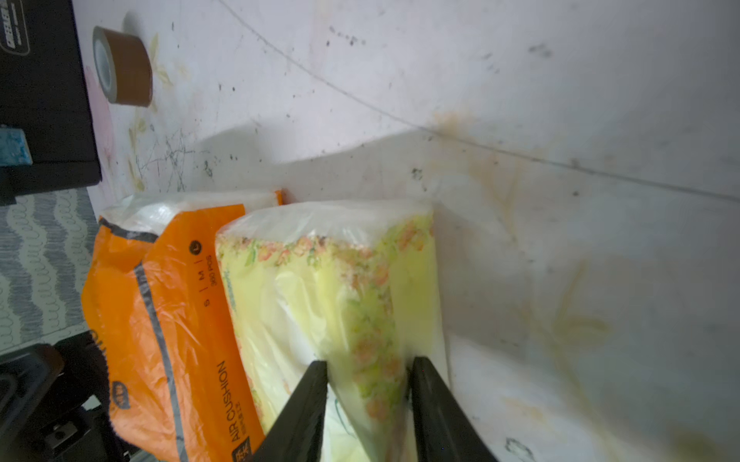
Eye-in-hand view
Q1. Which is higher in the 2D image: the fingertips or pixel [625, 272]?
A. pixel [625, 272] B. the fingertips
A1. A

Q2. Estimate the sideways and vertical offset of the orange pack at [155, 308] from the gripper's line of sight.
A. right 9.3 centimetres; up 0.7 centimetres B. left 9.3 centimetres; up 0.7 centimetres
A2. B

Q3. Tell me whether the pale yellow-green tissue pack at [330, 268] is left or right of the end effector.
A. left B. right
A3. A

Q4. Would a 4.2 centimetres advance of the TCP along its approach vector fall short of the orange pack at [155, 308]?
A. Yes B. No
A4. B

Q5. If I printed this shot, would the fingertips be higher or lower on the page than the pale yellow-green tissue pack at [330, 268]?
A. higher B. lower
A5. B

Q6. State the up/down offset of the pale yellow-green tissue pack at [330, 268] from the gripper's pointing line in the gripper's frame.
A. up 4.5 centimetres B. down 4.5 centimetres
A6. A

